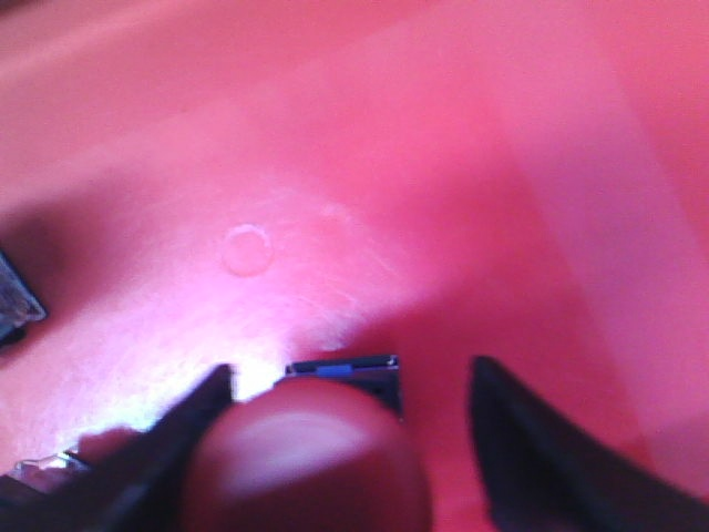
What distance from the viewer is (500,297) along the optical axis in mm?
155

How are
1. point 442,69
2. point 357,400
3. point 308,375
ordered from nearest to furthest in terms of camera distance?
point 357,400 → point 308,375 → point 442,69

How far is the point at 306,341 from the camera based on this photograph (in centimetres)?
15.7

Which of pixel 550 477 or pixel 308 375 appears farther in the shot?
pixel 308 375

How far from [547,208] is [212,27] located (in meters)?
0.116

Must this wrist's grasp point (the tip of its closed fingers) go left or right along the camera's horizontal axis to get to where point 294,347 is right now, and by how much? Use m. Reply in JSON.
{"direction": "left", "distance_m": 0.019}

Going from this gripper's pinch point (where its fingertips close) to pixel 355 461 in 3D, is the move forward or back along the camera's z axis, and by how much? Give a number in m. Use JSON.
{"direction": "back", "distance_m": 0.040}

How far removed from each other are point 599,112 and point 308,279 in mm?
97

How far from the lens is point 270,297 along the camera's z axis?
159mm

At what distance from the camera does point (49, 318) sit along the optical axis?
0.163m

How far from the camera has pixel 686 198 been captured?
15.4 cm

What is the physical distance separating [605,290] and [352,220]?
73 mm

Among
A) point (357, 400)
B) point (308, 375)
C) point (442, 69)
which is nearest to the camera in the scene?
point (357, 400)

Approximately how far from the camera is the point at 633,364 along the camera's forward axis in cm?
15.0

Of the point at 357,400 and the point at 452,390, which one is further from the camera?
the point at 452,390

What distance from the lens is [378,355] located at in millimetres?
149

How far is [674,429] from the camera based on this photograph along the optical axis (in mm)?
147

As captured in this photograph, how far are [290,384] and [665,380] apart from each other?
0.116 meters

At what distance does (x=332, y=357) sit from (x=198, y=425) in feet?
0.212

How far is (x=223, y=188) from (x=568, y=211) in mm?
101

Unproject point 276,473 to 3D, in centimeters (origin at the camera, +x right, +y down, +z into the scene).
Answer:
(-1.0, 3.0, 7.5)

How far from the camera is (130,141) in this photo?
0.168m

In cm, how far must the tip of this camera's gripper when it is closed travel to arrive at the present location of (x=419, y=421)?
4.2

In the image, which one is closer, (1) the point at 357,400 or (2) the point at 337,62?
(1) the point at 357,400

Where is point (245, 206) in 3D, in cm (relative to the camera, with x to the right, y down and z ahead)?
(-3.2, -1.4, 16.3)

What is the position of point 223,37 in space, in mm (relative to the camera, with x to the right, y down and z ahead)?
(-40, -67, 170)

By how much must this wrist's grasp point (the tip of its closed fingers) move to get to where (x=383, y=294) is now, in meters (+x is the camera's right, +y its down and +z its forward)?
(0.007, -0.020, 0.041)
